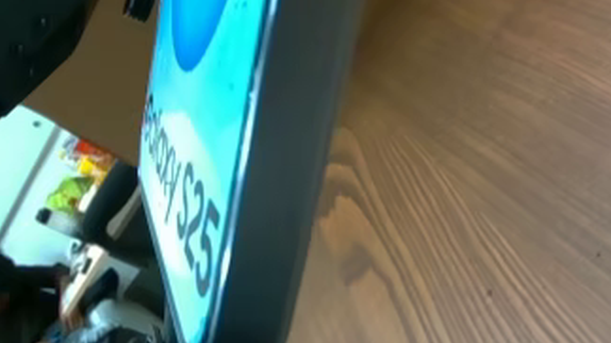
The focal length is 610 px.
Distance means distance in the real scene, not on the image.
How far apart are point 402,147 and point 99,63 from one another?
430 millimetres

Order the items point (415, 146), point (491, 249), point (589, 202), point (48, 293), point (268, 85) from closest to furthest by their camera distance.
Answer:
point (268, 85)
point (589, 202)
point (491, 249)
point (415, 146)
point (48, 293)

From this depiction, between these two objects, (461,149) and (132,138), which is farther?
(132,138)

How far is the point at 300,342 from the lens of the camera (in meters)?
0.67

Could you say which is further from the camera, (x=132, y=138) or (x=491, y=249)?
(x=132, y=138)

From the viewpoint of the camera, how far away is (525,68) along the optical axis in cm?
57.1

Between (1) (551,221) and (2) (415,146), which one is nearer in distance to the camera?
(1) (551,221)

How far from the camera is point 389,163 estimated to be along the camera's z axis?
0.68 metres

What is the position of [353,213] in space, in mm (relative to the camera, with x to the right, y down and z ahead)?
(48, 45, 694)

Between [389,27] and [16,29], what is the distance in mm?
661

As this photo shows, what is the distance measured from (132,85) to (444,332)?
541mm

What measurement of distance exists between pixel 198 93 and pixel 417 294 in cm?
51.4

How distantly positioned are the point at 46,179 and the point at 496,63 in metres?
2.36

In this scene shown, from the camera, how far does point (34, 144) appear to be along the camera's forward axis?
8.345 feet

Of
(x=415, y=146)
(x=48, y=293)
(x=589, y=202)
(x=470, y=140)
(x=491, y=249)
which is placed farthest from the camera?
(x=48, y=293)

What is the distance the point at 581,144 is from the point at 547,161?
0.03 metres

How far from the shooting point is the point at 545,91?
1.762 feet

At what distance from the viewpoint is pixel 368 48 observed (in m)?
0.84

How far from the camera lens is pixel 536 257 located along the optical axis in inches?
18.65

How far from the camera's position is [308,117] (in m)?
0.05

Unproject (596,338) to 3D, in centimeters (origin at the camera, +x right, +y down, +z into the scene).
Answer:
(17.0, 9.9, 41.0)

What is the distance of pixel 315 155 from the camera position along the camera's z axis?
4.9 cm

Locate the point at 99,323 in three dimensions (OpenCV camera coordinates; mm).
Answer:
(-776, 573, 2227)
